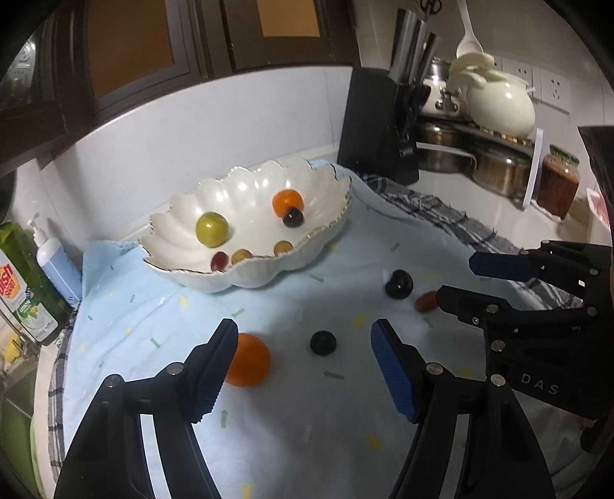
the black fruit at pixel [323, 342] grip opening (millimeters) = 22
nearer to lens (the black fruit at pixel [323, 342] / the mandarin at pixel [248, 359]) = mandarin
